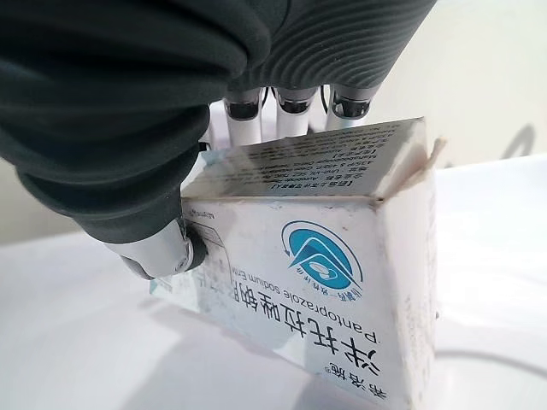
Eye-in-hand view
- distance from camera to point (426, 112)?
[a] 40.5 cm [b] 68.0 cm
- a
